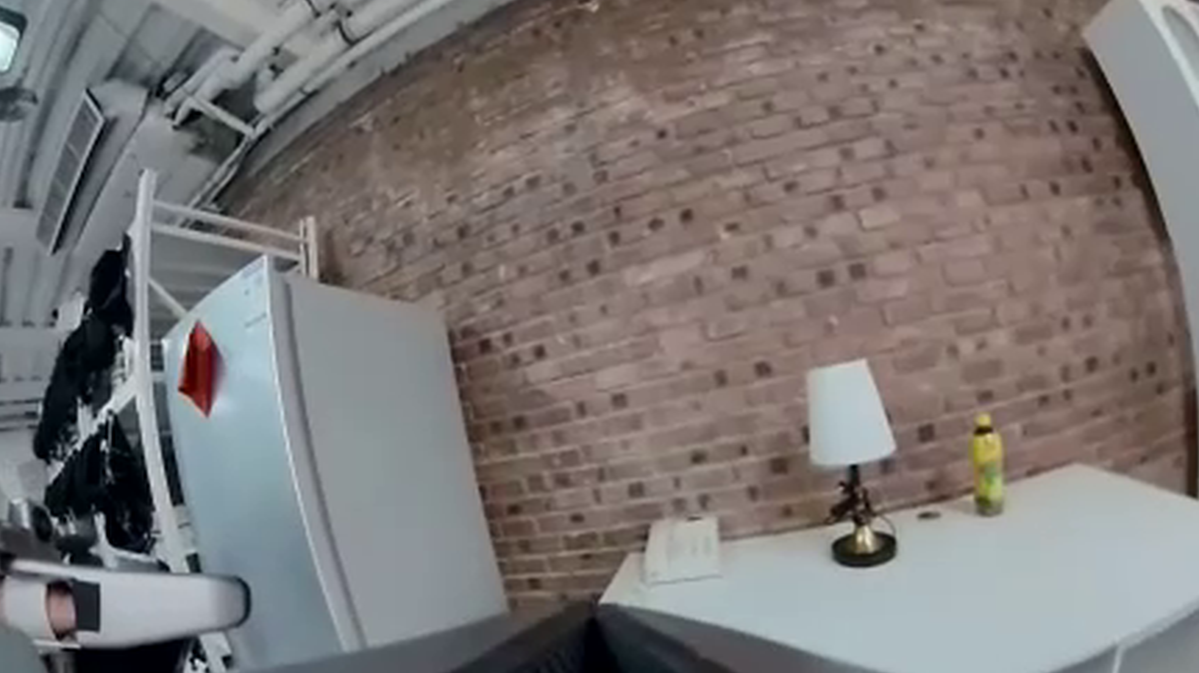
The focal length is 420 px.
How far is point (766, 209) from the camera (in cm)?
92.7
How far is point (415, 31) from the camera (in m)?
1.150
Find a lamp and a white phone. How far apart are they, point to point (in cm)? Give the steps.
Lamp: at (847, 412), depth: about 67.2 cm
White phone: at (685, 546), depth: about 90.2 cm
Difference in the image plane: about 39.2 cm
Depth difference = 90.2 - 67.2 = 23.0 cm
Straight-line distance = sqrt(difference in the image plane^2 + depth difference^2) = sqrt(39.2^2 + 23.0^2) = 45.4 cm
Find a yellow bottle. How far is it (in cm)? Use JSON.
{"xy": [988, 446], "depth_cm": 66.1}
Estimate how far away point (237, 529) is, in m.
0.643
